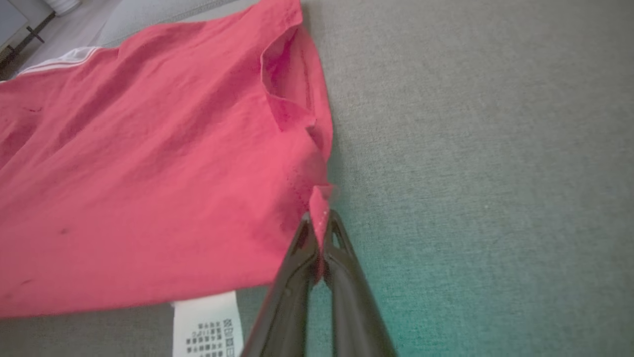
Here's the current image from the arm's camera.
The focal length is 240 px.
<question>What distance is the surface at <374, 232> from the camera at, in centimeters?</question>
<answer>about 13.4 cm</answer>
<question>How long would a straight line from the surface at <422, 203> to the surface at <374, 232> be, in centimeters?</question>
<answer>about 3.2 cm</answer>
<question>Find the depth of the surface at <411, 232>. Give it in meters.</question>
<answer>about 0.131 m</answer>
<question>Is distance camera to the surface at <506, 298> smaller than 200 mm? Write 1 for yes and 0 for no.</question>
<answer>1</answer>
